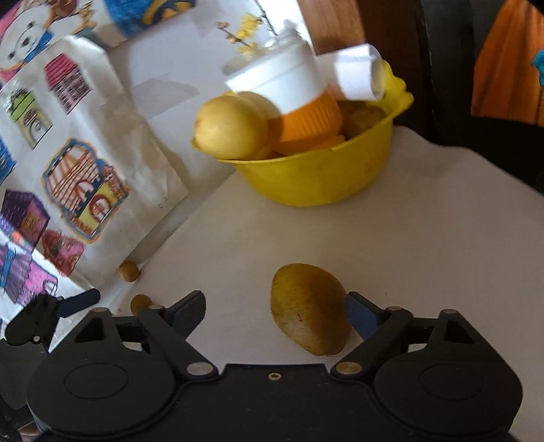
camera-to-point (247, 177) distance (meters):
0.227
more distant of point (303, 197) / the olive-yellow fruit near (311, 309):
point (303, 197)
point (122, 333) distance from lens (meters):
0.074
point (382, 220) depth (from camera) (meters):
0.220
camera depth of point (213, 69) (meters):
0.252
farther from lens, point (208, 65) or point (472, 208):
point (208, 65)
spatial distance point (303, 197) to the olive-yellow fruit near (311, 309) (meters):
0.111
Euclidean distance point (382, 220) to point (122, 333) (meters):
0.217
